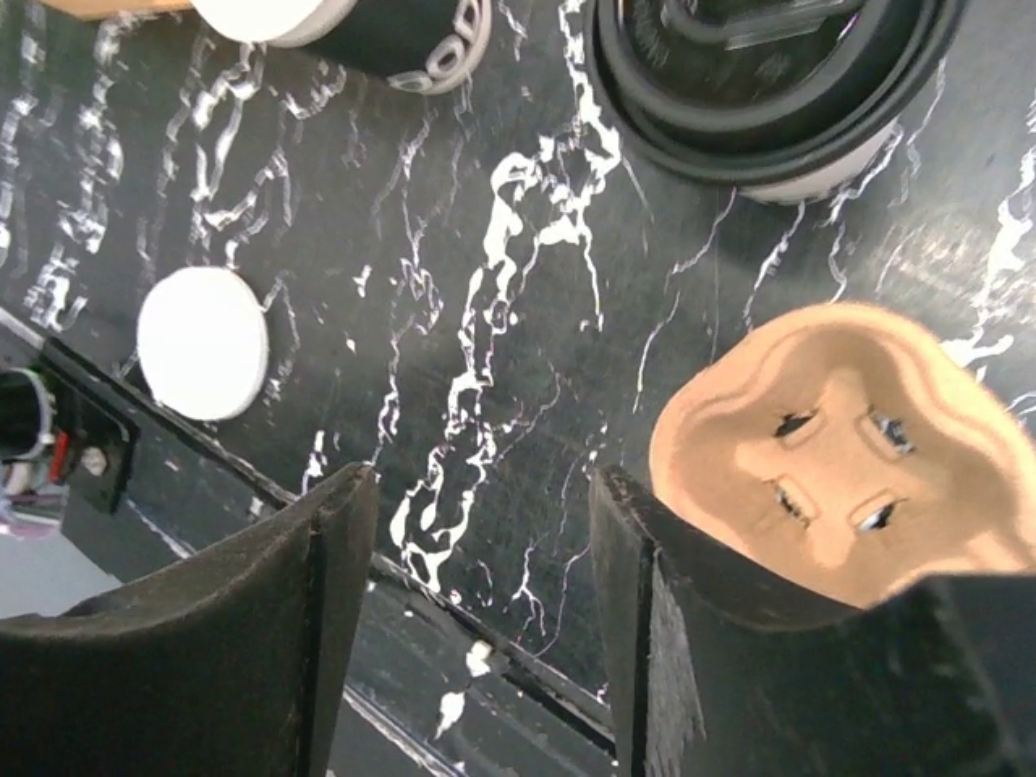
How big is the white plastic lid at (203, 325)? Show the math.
Physical size: about 9.0 cm
Opposite edges: (203, 267), (203, 420)
Apparent size = 420 - 267 = 153 px
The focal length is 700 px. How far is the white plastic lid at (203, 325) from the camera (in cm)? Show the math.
Depth = focal length * physical size / apparent size = 700 * 9.0 / 153 = 41.2 cm
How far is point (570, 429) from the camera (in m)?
0.320
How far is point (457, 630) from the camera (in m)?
0.359
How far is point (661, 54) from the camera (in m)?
0.171
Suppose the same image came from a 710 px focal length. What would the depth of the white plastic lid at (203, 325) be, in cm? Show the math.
Depth = focal length * physical size / apparent size = 710 * 9.0 / 153 = 41.8 cm
